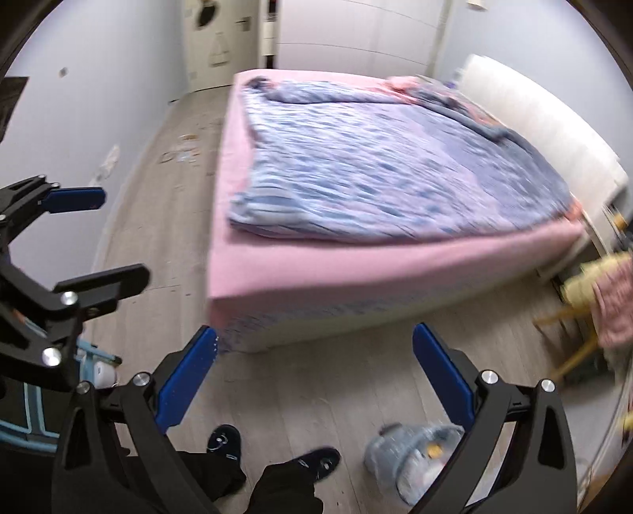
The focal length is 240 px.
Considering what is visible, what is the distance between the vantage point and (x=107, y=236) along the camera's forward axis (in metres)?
0.947

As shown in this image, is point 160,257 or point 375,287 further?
point 160,257

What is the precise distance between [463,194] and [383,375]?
0.669 metres

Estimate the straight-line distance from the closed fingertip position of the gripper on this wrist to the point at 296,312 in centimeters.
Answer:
35.7

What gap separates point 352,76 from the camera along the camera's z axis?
1386 millimetres

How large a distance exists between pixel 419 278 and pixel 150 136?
7.110ft

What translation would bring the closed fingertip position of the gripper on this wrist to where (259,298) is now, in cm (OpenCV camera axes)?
(-9.6, 2.6, 27.8)

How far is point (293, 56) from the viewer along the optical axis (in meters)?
1.634

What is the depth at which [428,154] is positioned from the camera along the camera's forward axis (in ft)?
2.502

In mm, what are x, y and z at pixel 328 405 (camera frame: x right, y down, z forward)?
(49, 473, 699)

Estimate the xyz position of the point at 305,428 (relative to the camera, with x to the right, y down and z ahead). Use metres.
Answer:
(-0.028, 0.542, 0.652)

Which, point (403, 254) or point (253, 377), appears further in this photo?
point (253, 377)

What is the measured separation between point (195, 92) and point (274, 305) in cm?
329.1

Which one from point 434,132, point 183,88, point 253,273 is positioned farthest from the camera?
point 183,88

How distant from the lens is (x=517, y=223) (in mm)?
610

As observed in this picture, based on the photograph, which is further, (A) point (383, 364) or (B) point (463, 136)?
(B) point (463, 136)

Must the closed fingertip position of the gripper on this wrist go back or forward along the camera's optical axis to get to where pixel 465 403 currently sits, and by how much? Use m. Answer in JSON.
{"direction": "back", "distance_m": 0.062}

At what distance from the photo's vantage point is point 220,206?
0.517 metres

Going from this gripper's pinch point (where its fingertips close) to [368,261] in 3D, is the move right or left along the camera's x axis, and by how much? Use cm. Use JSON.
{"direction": "right", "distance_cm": 10.0}

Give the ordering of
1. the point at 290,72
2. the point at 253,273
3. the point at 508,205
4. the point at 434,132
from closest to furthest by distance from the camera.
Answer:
the point at 253,273 < the point at 508,205 < the point at 434,132 < the point at 290,72

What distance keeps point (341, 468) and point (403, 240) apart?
2.427 ft

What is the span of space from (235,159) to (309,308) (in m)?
0.475

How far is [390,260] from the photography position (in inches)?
17.69

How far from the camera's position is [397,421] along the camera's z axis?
669 millimetres

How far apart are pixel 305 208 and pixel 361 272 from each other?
6.26 inches

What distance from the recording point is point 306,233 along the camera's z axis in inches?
17.09

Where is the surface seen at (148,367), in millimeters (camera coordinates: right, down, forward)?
(-630, 400, 694)
